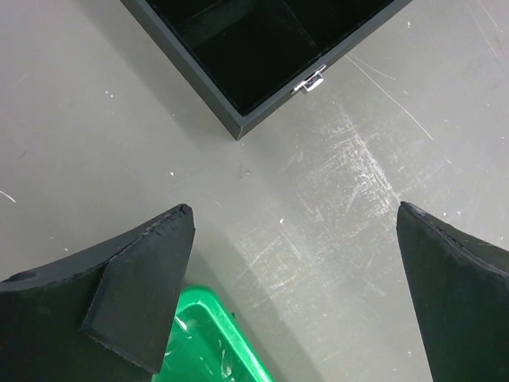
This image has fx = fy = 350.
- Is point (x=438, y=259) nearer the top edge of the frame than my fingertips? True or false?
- false
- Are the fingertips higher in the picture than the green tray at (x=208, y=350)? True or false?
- true
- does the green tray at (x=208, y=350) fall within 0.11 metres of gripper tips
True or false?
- false
